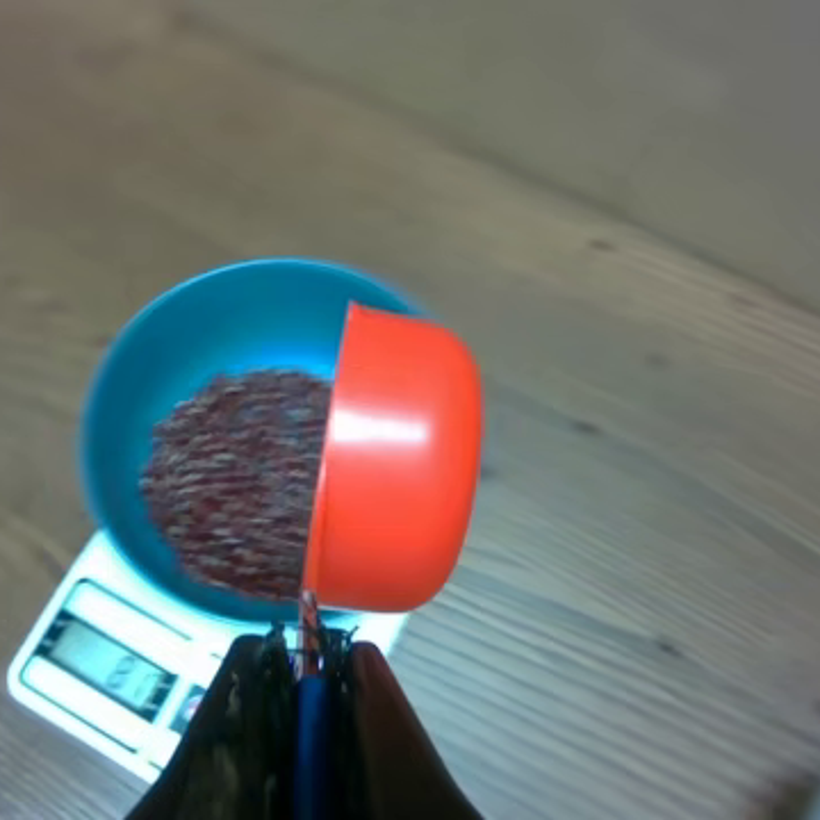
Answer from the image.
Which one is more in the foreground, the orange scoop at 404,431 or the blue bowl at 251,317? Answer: the orange scoop
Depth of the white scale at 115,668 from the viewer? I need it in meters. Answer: ~0.349 m
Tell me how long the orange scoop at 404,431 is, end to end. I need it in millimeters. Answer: ~55 mm
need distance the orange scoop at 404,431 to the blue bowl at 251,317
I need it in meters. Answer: ~0.250 m
